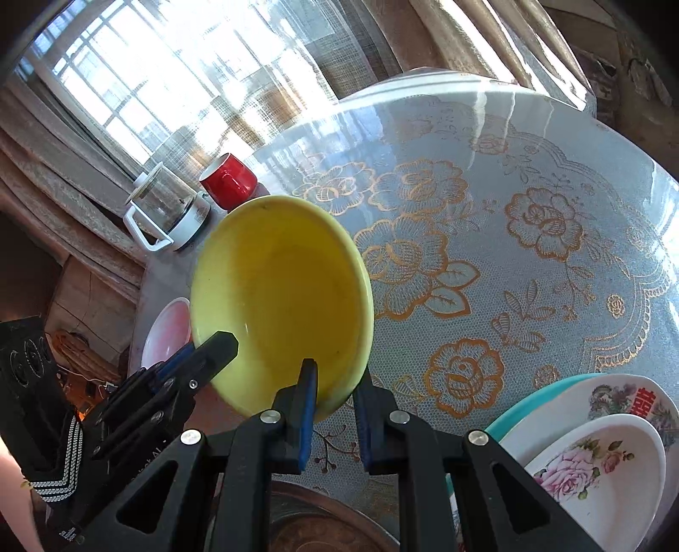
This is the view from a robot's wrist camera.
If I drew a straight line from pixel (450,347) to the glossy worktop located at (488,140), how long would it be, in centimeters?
28.1 cm
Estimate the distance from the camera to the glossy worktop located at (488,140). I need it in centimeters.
25.2 cm
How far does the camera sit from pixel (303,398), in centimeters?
8.8 cm
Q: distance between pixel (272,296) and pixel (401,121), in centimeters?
39.1 cm
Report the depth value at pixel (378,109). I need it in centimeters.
42.1 cm
